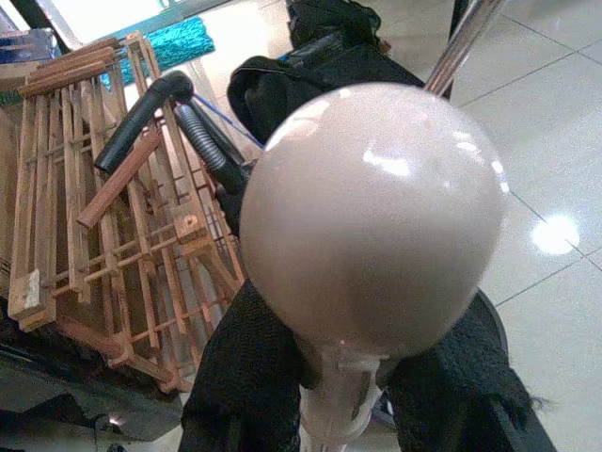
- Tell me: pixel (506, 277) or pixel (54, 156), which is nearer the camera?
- Pixel (54, 156).
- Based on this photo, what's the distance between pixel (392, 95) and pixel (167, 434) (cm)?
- 83.6 centimetres.
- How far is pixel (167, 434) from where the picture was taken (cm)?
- 73.6 centimetres.
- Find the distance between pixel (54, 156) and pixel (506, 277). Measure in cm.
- 86.1 centimetres.
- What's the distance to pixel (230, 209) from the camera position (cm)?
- 69.3 centimetres.
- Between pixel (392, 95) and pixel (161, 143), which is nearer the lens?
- Pixel (392, 95).
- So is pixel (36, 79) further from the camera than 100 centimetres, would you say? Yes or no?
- No.
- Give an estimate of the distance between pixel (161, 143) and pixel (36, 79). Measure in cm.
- 35.6 centimetres.
